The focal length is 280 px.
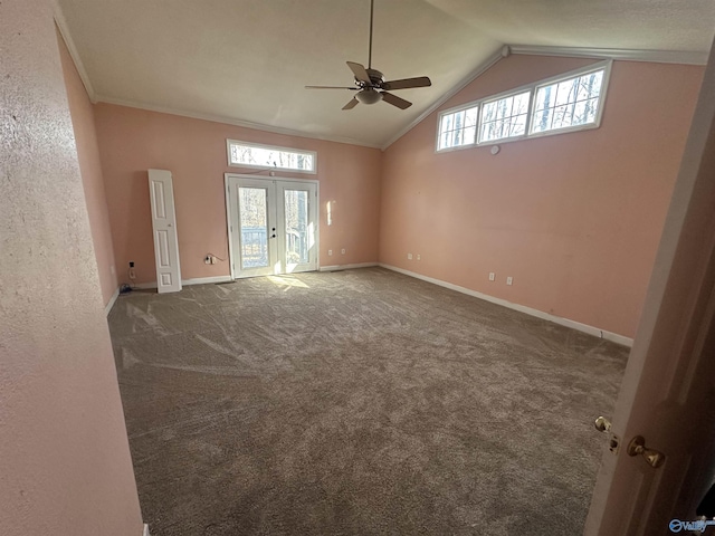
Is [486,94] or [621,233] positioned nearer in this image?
[621,233]

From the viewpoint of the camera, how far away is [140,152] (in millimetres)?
4422

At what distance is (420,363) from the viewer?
2.67 meters

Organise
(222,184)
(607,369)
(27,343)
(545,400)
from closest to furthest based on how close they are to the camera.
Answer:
(27,343) → (545,400) → (607,369) → (222,184)

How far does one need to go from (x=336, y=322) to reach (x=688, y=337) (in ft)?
10.6

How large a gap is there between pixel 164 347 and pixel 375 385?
7.09ft

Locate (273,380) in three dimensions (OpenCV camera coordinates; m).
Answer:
(-0.71, 0.94, 2.35)

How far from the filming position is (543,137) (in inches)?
148

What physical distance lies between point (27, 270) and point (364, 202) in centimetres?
650

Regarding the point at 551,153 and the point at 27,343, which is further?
the point at 551,153

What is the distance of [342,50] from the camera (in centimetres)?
366

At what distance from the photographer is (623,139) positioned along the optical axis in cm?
307

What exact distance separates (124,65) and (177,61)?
67 centimetres

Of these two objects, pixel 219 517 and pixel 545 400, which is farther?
pixel 545 400

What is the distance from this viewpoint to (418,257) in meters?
5.96

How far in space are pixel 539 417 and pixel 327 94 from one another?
16.2ft

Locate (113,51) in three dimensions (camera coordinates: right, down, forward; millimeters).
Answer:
(-2955, -2617, 3398)

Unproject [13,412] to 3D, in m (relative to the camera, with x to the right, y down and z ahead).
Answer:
(-0.56, 0.24, 0.46)

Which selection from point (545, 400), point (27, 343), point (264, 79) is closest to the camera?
point (27, 343)

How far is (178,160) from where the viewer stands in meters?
4.70

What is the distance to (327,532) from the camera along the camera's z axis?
1266 millimetres

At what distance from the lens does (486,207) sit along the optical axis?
4.54 m

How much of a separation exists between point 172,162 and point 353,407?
16.0 feet
